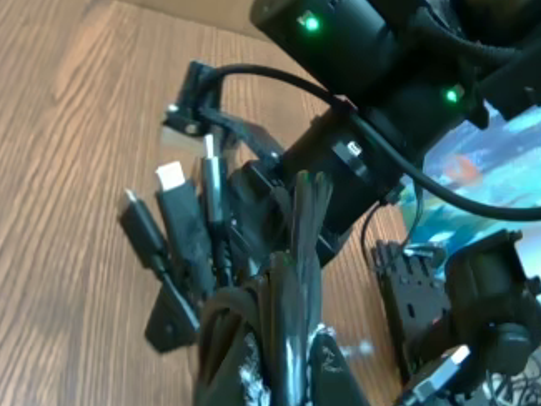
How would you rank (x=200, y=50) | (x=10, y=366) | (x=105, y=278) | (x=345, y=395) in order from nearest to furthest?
1. (x=345, y=395)
2. (x=10, y=366)
3. (x=105, y=278)
4. (x=200, y=50)

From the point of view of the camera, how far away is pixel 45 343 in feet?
1.41

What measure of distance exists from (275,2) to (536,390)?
177.1cm

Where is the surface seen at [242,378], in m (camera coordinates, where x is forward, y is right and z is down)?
(0.077, -0.004, 0.024)

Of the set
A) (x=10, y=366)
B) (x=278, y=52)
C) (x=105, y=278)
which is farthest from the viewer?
(x=278, y=52)

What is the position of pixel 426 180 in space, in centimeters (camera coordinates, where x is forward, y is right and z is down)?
(27.9, 8.2, -1.2)

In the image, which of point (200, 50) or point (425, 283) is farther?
point (200, 50)

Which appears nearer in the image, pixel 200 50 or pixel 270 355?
pixel 270 355

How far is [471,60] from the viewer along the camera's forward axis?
9.60 inches

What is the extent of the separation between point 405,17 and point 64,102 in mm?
469

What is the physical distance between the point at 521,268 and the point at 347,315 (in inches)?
7.51

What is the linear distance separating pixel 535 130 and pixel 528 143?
3.6 cm

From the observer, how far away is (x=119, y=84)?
2.194 ft

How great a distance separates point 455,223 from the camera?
124.9 cm

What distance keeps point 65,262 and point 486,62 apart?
38.3 centimetres

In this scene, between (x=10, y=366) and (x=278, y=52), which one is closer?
(x=10, y=366)

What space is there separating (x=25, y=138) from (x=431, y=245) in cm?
45.2

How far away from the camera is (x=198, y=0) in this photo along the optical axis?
31.75 inches

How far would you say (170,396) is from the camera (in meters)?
0.43

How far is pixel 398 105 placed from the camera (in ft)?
0.90

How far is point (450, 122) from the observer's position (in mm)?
280

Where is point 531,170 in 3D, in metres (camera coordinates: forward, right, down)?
(1.183, 0.589, -0.073)

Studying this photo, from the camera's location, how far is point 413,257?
1.957 ft
